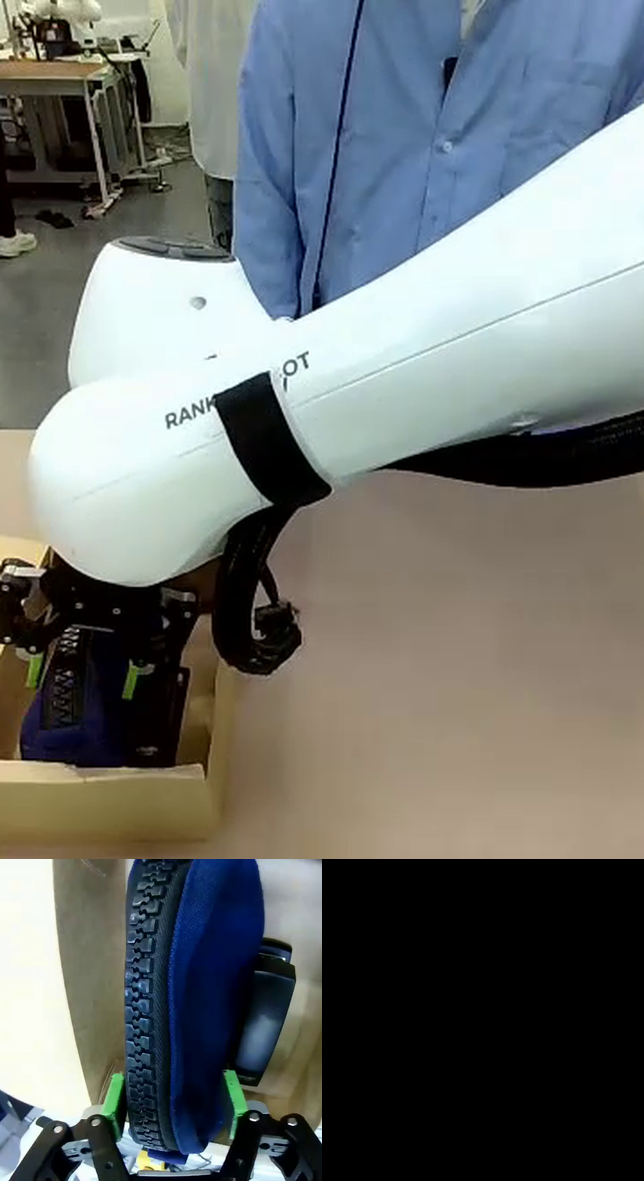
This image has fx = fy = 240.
### What's the camera's distance to the spot at <304, 1053> (centimetres)? Digits only.
19.7

### which one closer to camera, the black stapler seen at <268, 1027> or the spot at <175, 877>?
spot at <175, 877>

### At what distance from the camera does the spot at <103, 883> appear (centimetres)? Digits only.
15.0

### Judge whether the spot at <77, 974> lies more than 20 cm away from the camera. Answer yes or no.
No

